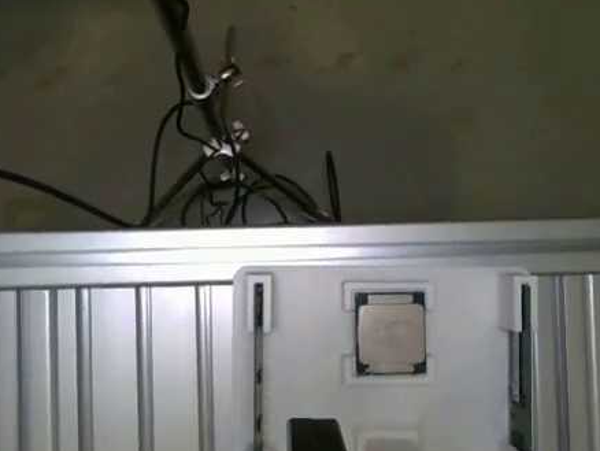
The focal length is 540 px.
Which lies at a shorter distance from the camera: the spot at [274, 114] or the spot at [185, 387]?
Answer: The spot at [185, 387].
Let me know the depth of the spot at [141, 15].
Answer: Around 1.235 m.
Find the distance between the spot at [432, 2] and the camera.
Answer: Around 1.297 m.
Please report the distance between the lens and the spot at [560, 399].
Answer: Around 0.367 m.
